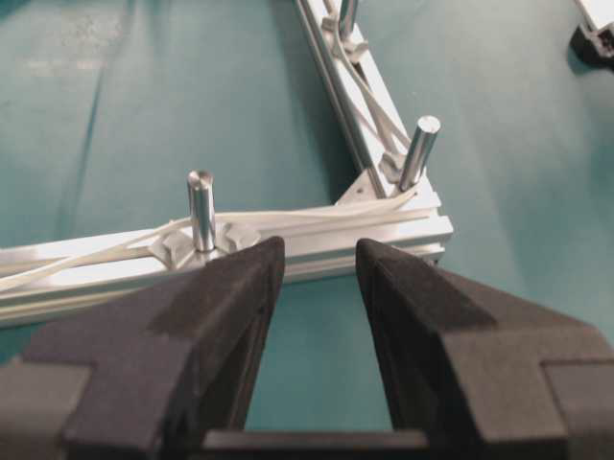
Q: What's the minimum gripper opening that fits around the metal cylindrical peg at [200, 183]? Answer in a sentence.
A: A grasp on the metal cylindrical peg at [200, 183] requires a jaw opening of about 0.5 in.
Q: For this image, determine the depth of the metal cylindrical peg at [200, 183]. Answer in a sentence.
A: The z-distance from the camera to the metal cylindrical peg at [200, 183] is 11.1 in.
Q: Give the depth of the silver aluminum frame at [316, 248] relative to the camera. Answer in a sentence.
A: From where the picture was taken, the silver aluminum frame at [316, 248] is about 13.1 in away.
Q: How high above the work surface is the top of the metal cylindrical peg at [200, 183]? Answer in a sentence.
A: Measured up from the work surface, the highest point of the metal cylindrical peg at [200, 183] is at 3.1 in.
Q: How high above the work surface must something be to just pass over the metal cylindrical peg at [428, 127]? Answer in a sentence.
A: The top of the metal cylindrical peg at [428, 127] is 3.1 in above the work surface.
